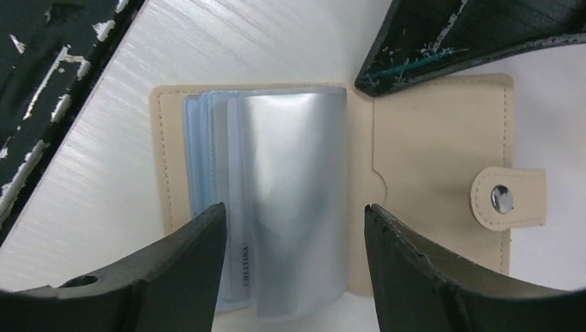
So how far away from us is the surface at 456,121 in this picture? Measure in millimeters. 162
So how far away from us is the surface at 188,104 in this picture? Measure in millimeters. 155
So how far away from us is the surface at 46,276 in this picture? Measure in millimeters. 148
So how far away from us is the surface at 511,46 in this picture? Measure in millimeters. 132
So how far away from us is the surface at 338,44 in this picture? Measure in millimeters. 176
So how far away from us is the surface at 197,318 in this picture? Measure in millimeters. 107
